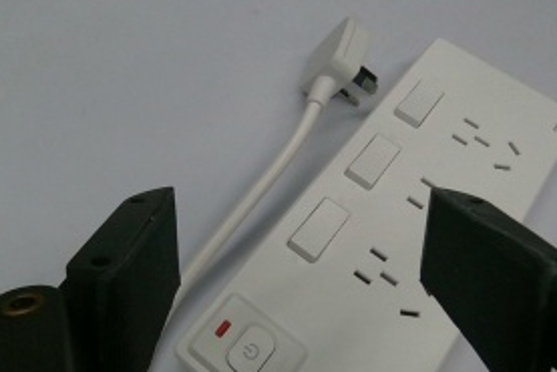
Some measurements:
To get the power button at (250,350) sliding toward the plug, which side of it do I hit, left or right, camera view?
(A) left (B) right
(A)
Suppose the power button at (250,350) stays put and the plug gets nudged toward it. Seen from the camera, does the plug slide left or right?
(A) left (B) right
(A)
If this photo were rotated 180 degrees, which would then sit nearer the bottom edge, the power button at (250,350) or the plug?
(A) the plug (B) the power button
(A)
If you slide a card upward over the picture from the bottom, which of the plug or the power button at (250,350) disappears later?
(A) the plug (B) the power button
(A)
